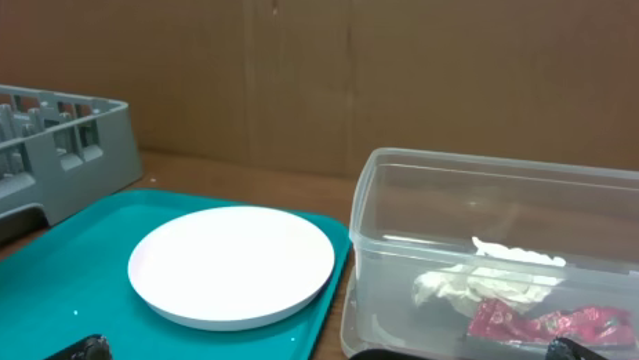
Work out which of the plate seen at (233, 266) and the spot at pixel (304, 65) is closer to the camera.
The plate seen at (233, 266).
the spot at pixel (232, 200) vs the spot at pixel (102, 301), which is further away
The spot at pixel (232, 200).
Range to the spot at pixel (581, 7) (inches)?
19.2 inches.
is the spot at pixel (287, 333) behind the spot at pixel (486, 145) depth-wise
No.
